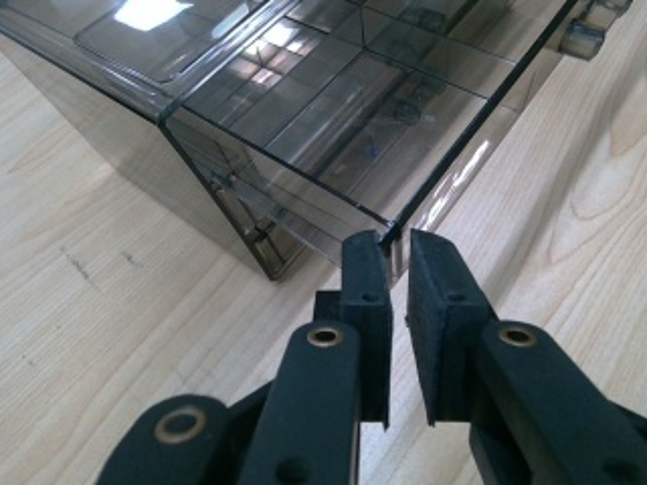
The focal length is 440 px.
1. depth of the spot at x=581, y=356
Looks like 16.6 centimeters.
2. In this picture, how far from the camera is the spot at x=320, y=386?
Looks like 6.1 centimeters.
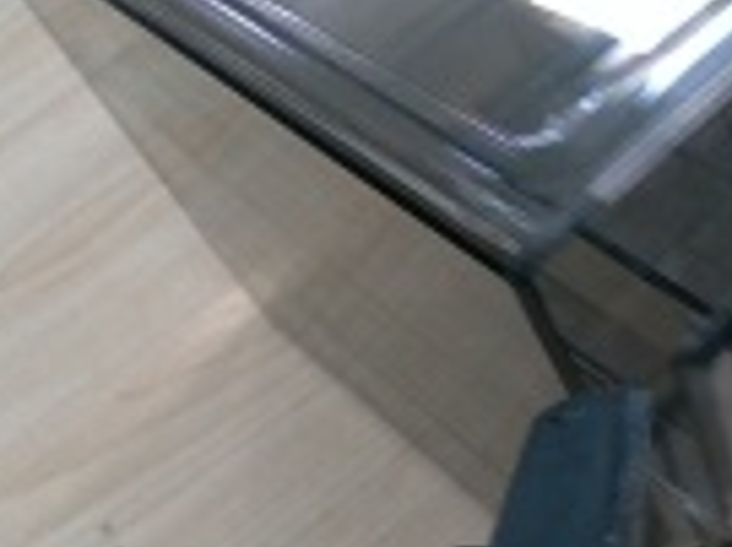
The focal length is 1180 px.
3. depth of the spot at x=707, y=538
Looks like 14.2 centimeters.
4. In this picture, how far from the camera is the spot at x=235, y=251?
Looks like 22.3 centimeters.
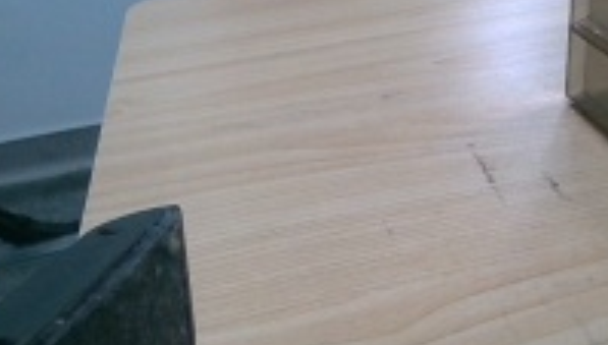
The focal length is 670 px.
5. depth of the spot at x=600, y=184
Looks like 22.5 centimeters.
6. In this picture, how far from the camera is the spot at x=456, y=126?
Looks like 27.3 centimeters.
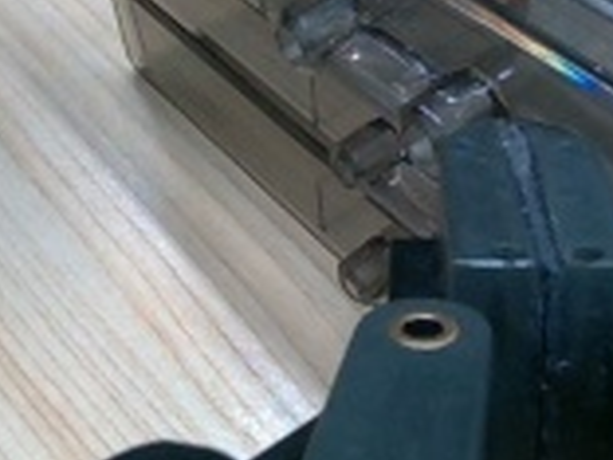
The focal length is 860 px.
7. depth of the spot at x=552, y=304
Looks like 7.5 centimeters.
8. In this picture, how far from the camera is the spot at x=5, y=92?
Looks like 24.2 centimeters.
